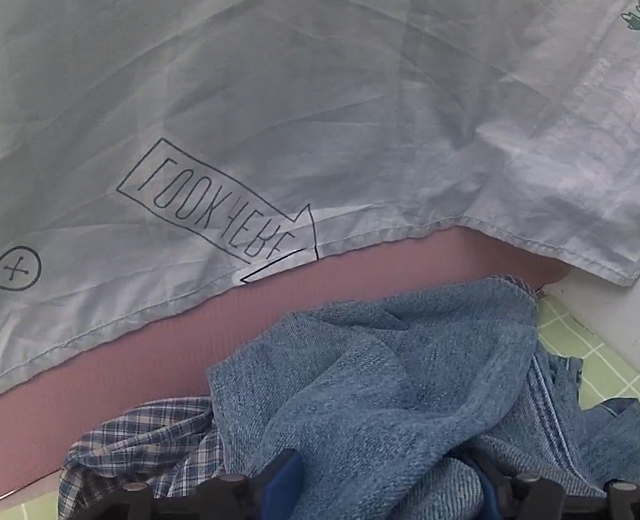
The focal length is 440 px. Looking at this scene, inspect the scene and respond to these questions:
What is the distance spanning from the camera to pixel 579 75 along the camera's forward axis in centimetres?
24.4

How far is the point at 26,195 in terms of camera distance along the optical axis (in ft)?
0.584

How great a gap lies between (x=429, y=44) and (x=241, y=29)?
11.0 cm

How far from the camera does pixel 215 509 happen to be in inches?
3.17

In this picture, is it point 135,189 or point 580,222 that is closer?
point 135,189

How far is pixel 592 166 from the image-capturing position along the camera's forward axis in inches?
10.47

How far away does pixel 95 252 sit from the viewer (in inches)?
8.47

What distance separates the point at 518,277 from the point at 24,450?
40.9cm

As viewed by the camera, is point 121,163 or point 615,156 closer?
point 121,163

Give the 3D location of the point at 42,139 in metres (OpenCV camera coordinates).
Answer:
(-0.125, -0.061, 0.168)

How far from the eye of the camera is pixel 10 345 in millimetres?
204

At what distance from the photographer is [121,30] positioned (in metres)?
0.157

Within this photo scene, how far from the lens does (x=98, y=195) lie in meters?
0.200

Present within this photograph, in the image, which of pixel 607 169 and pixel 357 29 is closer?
pixel 357 29

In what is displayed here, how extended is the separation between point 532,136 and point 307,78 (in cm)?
16.4

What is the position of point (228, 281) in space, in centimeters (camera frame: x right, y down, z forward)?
(-5.5, 1.2, 26.0)

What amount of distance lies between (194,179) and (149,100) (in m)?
0.052

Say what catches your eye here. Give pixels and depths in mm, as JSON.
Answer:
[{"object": "grey printed sheet", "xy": [263, 101], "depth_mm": 216}, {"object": "blue plaid shirt", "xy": [145, 445], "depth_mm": 198}, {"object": "pink backboard", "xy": [103, 362], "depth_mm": 235}]
